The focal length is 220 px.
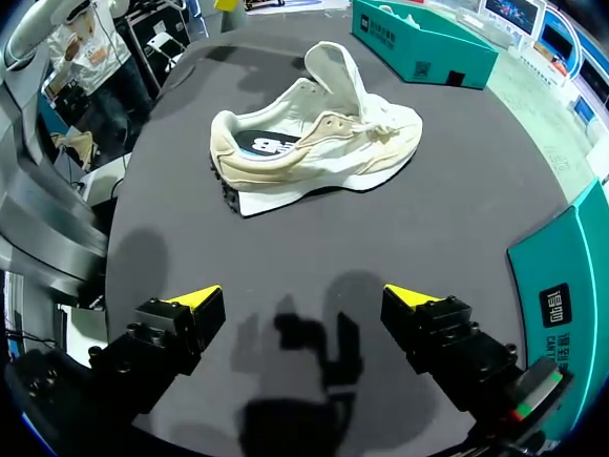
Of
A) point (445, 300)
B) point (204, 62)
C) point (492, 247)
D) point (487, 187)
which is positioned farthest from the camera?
point (204, 62)

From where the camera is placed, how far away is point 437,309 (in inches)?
2.94

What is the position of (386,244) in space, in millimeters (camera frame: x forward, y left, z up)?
(251, -97, -20)

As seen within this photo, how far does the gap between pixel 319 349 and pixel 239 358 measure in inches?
3.46

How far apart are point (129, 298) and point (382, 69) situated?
669mm

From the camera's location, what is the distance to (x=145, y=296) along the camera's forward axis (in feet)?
0.777

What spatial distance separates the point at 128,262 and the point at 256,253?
21.0 cm

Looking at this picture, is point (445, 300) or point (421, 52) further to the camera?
point (421, 52)

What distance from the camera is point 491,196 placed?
262 millimetres

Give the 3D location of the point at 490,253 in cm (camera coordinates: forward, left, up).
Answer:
(23.0, -26.1, -4.2)

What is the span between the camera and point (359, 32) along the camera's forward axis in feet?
1.538

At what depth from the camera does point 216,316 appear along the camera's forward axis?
10.0 cm

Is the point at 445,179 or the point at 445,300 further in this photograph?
the point at 445,179

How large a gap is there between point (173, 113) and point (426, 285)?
0.561 metres

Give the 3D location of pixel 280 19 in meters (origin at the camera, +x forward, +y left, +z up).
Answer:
(0.640, 0.102, 0.898)

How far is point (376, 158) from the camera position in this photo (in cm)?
24.4

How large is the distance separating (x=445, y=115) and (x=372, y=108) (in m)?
0.263

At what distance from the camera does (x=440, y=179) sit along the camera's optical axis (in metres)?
0.280

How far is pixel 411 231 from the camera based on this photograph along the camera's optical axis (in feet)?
0.833

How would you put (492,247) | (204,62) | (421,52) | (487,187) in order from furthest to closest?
(204,62) > (421,52) > (487,187) > (492,247)

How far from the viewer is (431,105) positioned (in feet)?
1.141

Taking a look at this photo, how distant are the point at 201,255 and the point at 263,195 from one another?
11.0cm

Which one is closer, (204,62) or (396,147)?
(396,147)
